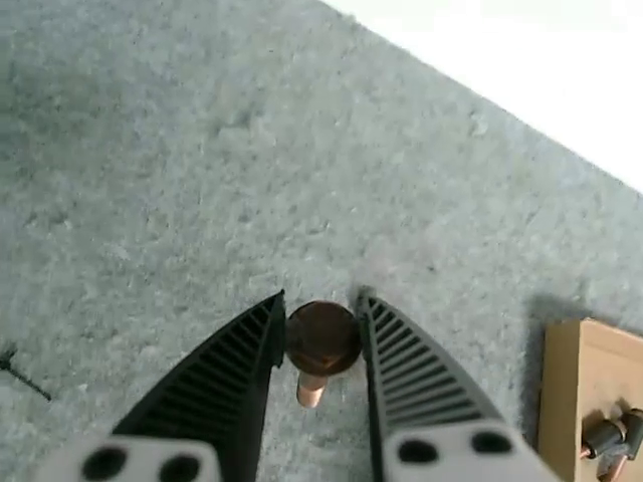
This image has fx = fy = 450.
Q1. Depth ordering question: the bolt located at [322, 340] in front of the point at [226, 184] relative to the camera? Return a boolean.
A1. true

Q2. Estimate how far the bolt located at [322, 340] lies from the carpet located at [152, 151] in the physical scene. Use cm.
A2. About 26.9 centimetres, straight-line.

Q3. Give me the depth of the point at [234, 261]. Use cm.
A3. Its depth is about 33.6 centimetres.

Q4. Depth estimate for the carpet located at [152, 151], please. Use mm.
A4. Roughly 342 millimetres.

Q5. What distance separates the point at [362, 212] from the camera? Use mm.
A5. About 378 millimetres from the camera.

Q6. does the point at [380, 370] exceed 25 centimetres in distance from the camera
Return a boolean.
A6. false

